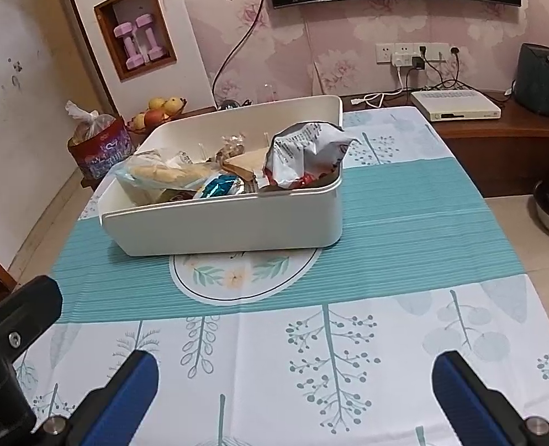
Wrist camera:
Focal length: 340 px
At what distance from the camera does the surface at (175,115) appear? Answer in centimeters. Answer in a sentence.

From the lens, the surface at (175,115) is about 124.7cm away.

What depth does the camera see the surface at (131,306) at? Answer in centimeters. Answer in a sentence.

From where the picture was taken, the surface at (131,306) is about 37.3cm away.

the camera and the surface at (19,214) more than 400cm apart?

No.

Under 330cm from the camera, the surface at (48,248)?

Yes.

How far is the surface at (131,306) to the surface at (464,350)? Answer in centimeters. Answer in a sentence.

The real-world distance between the surface at (131,306) and the surface at (464,350) is approximately 36.1cm.

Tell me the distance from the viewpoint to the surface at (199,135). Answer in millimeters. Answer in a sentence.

In camera coordinates, the surface at (199,135) has a depth of 559mm.

